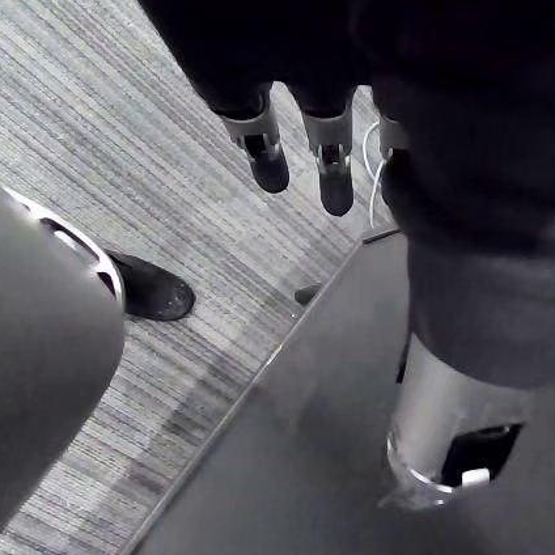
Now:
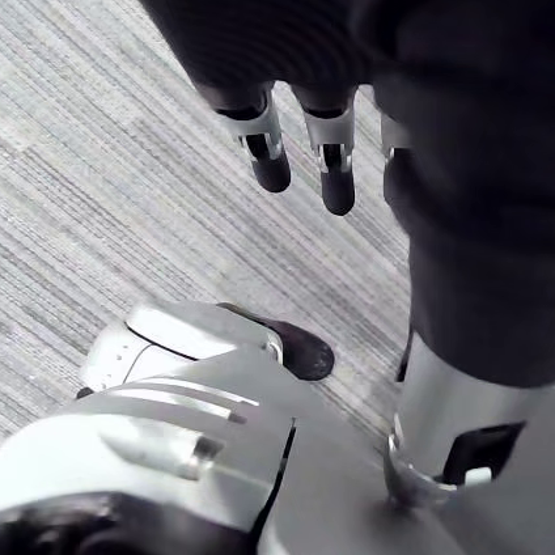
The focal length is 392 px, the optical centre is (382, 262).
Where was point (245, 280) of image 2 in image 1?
[81, 208]
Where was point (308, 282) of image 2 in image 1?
[162, 214]
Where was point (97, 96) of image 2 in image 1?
out of view
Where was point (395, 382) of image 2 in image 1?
[269, 322]
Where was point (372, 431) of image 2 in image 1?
[244, 373]
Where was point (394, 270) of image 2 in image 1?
[264, 206]
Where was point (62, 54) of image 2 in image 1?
out of view
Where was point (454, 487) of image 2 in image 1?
on the gripper
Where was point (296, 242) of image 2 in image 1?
[145, 170]
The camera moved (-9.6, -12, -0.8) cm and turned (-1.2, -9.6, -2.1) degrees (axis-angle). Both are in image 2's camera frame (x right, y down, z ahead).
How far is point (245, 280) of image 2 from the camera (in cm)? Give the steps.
Same point in image 1: (81, 208)
Lens distortion: small
Without the rotation = (81, 208) rotated by (1.2, 9.6, 2.1) degrees = (176, 197)
Parallax in y = 197 - 280 = -83 px
Pixels from centre = 197 - 262 = -65 px
Depth = (focal length * move down - pixels from centre * move ahead) / parallax = (392 * (-12) - (-65) * (-0.8)) / (-83) = (-4704 - 52) / (-83) = -4756 / (-83) = 57.3 cm
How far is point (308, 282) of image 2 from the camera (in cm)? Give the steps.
Same point in image 1: (162, 214)
Lens distortion: small
Without the rotation = (162, 214) rotated by (1.2, 9.6, 2.1) degrees = (243, 203)
Parallax in y = 203 - 282 = -79 px
Pixels from centre = 203 - 262 = -59 px
Depth = (focal length * move down - pixels from centre * move ahead) / parallax = (392 * (-12) - (-59) * (-0.8)) / (-79) = (-4704 - 47.2) / (-79) = -4751.2 / (-79) = 60.1 cm
